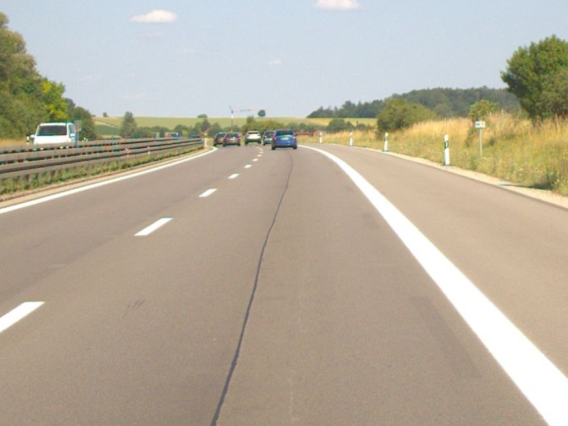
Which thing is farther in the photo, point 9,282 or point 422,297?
point 9,282

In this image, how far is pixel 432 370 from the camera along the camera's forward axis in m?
13.6

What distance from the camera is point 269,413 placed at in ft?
37.6

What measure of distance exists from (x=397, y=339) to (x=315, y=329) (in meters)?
0.87

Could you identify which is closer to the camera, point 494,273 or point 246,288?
point 246,288

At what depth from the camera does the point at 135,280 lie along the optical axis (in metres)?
20.7

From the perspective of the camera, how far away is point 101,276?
857 inches

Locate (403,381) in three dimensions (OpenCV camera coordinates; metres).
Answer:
(0.68, 0.96, 12.89)

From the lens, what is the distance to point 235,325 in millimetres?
16559

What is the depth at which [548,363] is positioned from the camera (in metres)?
13.7

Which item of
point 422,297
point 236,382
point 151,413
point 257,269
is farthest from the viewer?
point 257,269

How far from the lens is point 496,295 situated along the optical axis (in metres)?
18.8

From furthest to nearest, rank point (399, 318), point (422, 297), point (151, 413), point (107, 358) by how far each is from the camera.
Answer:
point (422, 297)
point (399, 318)
point (107, 358)
point (151, 413)

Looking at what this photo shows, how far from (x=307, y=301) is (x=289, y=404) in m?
6.43

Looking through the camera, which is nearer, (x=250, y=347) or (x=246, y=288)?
(x=250, y=347)

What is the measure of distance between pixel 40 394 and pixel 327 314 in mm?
5226

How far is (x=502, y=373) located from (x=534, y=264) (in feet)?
30.3

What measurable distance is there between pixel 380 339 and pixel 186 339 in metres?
1.33

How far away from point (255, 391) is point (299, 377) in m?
0.67

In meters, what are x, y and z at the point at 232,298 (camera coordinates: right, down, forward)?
(-0.43, 0.71, 18.85)

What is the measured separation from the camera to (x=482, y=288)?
1925 cm

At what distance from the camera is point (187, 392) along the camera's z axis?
12428mm

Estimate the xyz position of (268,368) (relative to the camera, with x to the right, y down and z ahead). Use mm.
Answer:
(-93, 942, 13719)
